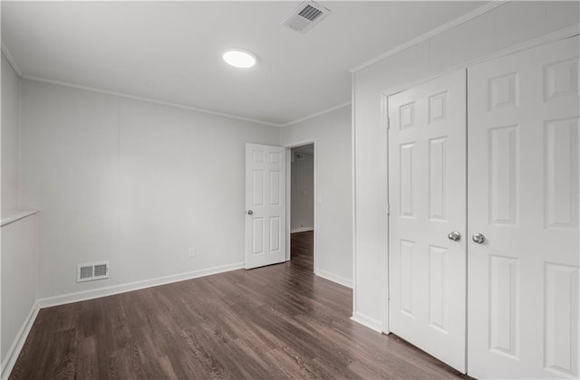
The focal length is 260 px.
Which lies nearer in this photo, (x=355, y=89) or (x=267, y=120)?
(x=355, y=89)

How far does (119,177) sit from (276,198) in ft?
7.90

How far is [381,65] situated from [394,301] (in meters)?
2.12

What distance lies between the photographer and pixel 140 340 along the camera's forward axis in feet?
7.38

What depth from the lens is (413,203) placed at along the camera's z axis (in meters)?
2.13

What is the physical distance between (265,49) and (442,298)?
2.47 m

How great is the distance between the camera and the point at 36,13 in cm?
180

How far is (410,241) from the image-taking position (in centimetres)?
214

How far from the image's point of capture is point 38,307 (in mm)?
2803

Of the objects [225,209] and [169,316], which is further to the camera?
[225,209]

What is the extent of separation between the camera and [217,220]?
4148 mm

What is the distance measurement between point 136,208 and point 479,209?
372 centimetres

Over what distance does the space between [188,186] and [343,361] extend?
3.02 m

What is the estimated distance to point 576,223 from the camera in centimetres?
140

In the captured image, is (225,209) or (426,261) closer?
(426,261)

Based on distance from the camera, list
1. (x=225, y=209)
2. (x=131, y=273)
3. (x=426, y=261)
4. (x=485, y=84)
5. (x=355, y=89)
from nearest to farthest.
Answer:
(x=485, y=84), (x=426, y=261), (x=355, y=89), (x=131, y=273), (x=225, y=209)

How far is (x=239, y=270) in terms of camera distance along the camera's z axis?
14.0 ft

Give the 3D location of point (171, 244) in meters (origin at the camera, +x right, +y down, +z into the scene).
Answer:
(-1.69, 0.78, 3.70)

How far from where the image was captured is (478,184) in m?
1.75

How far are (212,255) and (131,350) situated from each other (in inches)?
78.0

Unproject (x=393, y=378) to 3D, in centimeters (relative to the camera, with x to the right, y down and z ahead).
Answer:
(71, 128, 176)

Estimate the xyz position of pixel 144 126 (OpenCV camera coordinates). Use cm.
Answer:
(-196, -86, 350)

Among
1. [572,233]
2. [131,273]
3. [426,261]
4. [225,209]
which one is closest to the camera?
[572,233]
